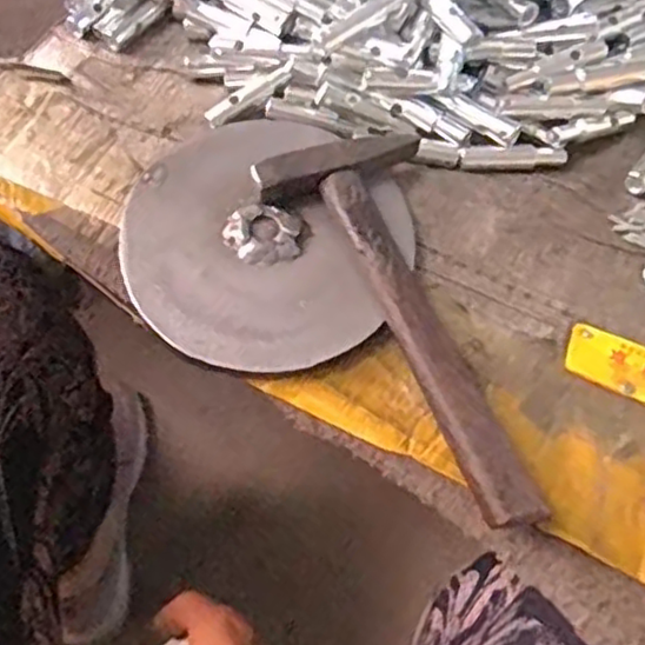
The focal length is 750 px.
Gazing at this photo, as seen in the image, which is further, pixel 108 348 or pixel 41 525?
pixel 108 348

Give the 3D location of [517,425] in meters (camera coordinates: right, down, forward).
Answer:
(0.077, 0.040, 0.310)

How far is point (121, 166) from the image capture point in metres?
0.355

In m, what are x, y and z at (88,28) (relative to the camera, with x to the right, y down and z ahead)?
(-0.127, -0.159, 0.390)

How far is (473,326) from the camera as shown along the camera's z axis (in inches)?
12.82

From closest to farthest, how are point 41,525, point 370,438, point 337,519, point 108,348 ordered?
point 370,438, point 41,525, point 337,519, point 108,348

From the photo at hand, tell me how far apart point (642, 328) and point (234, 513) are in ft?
1.970

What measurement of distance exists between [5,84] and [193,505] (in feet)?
1.894

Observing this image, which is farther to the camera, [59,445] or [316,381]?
[59,445]

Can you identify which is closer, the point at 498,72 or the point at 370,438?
the point at 370,438

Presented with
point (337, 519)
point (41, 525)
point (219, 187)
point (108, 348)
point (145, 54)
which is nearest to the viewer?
point (219, 187)

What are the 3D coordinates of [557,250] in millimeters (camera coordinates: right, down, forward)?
(107, -34, 348)

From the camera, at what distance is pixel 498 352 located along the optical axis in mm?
317

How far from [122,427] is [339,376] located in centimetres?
64.3

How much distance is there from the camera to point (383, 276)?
31.1 centimetres

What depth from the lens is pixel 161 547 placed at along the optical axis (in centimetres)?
83.5

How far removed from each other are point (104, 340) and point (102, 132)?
2.023 ft

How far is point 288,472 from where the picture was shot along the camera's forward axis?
2.812 ft

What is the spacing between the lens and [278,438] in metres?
0.863

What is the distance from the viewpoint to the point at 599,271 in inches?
13.54

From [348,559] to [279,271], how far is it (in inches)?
22.89

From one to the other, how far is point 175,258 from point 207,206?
31 mm

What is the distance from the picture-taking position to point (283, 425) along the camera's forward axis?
863 mm
